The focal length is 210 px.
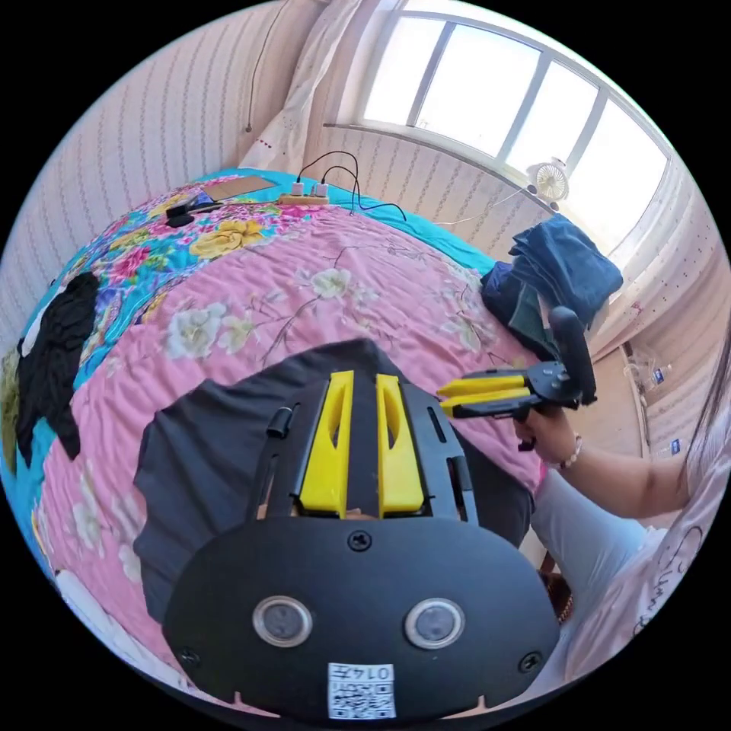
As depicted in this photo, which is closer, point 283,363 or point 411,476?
point 411,476

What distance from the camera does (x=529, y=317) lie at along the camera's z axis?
1.375ft

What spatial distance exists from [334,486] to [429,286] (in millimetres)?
535

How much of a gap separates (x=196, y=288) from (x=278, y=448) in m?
0.464

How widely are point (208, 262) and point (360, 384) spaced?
47.9 cm

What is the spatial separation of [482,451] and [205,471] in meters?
0.413

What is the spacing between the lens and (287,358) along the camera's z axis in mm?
320

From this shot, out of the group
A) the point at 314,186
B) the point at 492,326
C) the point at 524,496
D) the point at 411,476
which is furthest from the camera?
the point at 314,186

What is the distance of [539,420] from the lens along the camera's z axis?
18.5cm

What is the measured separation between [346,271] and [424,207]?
117.8cm

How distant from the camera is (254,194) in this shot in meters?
0.636

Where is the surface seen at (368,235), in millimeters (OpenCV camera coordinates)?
(-3, -410, 566)

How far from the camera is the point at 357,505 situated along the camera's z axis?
0.231 metres

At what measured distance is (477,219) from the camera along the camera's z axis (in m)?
1.023

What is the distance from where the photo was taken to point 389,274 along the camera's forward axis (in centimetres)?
48.9

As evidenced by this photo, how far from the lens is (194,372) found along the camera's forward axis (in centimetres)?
26.5

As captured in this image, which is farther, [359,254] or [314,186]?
[314,186]

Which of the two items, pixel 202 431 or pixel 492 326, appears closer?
pixel 202 431

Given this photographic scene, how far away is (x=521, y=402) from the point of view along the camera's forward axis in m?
0.180

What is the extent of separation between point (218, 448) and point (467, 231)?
61.56 inches

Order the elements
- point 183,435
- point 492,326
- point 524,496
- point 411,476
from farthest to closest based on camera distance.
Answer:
point 492,326, point 524,496, point 183,435, point 411,476

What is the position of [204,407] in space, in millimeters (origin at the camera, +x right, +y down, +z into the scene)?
(-230, 49, 244)

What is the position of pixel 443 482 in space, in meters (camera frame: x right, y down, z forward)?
(0.025, 0.038, 0.065)
